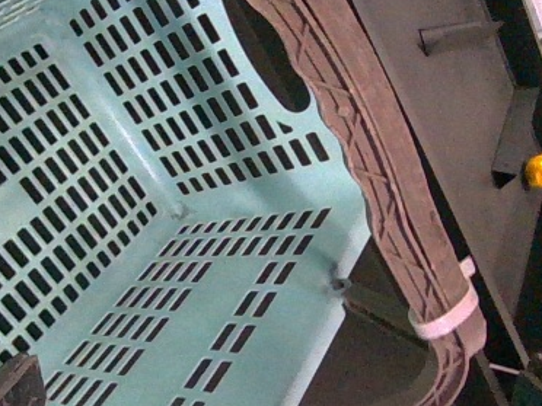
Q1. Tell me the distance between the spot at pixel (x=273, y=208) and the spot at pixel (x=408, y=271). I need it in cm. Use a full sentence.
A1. The 3D distance between the spot at pixel (x=273, y=208) and the spot at pixel (x=408, y=271) comes to 25.7 centimeters.

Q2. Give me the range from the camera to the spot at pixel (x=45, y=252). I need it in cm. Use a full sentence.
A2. In this image, the depth of the spot at pixel (x=45, y=252) is roughly 42.1 centimeters.

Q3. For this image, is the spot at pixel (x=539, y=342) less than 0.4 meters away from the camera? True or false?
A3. false

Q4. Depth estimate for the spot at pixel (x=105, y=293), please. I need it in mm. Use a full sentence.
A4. The spot at pixel (x=105, y=293) has a depth from the camera of 450 millimeters.

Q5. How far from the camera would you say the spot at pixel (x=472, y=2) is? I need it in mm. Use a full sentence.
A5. The spot at pixel (x=472, y=2) is at a depth of 1326 millimeters.

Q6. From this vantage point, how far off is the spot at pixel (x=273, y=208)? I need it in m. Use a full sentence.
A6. The camera is separated from the spot at pixel (x=273, y=208) by 0.462 meters.

